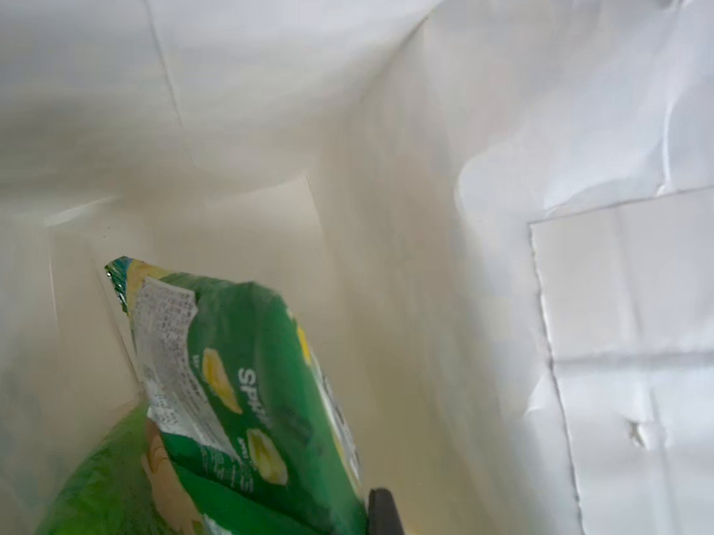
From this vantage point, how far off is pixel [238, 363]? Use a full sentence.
In camera coordinates, pixel [238, 363] has a depth of 9.1 cm.
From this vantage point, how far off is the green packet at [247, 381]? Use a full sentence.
In camera coordinates, the green packet at [247, 381] has a depth of 9.0 cm.
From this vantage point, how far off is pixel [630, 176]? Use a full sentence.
In camera coordinates, pixel [630, 176] has a depth of 9.1 cm.
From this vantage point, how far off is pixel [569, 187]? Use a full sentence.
In camera coordinates, pixel [569, 187] has a depth of 9.5 cm.
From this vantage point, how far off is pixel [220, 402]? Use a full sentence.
In camera coordinates, pixel [220, 402] has a depth of 9.9 cm.
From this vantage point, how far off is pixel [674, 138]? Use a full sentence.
In camera coordinates, pixel [674, 138] has a depth of 8.9 cm.
